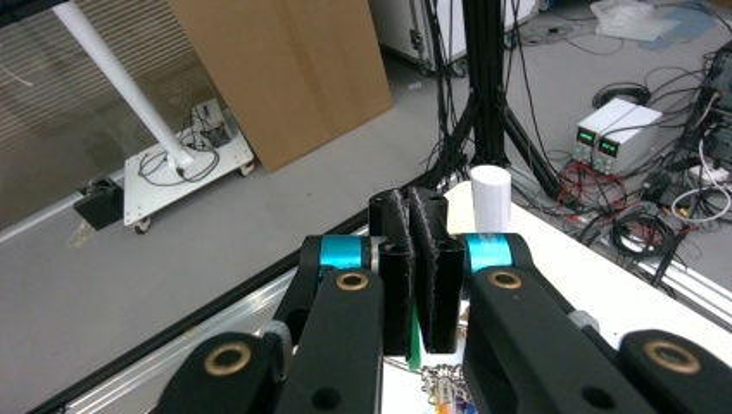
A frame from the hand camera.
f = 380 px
### Next: depth of the spot at <612, 107> minus depth of the white post near <492, 197>. (in m)
1.10

### Tell me the distance from the camera to the spot at <230, 135>. (in m)
2.01

### How far is it from the spot at <318, 137> over to the white post near <492, 197>, in m?
1.71

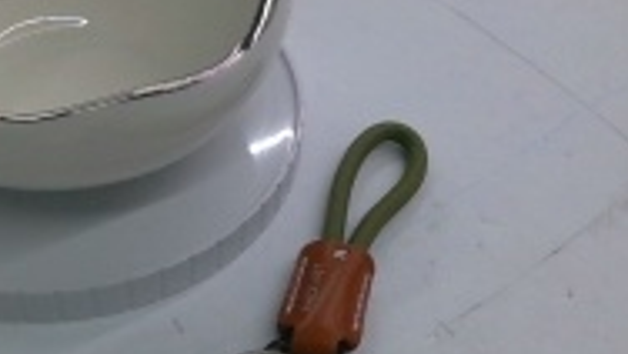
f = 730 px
### Tell me the distance from the camera to the spot at <486, 108>. (in m)
0.29

### How far is it from the spot at <81, 135> over to the spot at <362, 18>, in m?
0.18

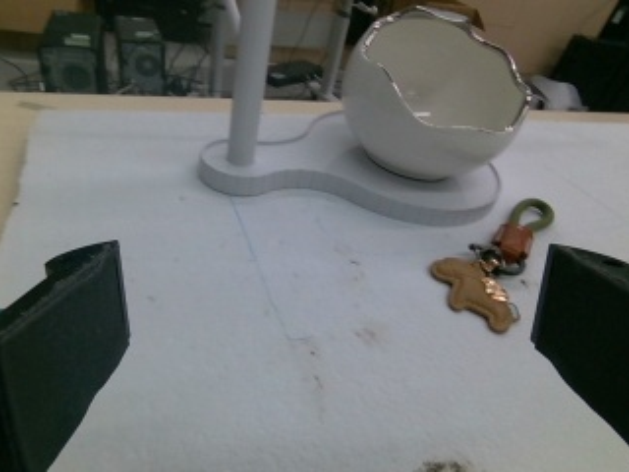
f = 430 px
### Tell me the distance from the camera to the white eggshell-shaped bowl near <435, 97>. (in m)
0.37

### How far is it from the spot at <256, 71> over to the white eggshell-shaped bowl near <435, 97>, in m?
0.18

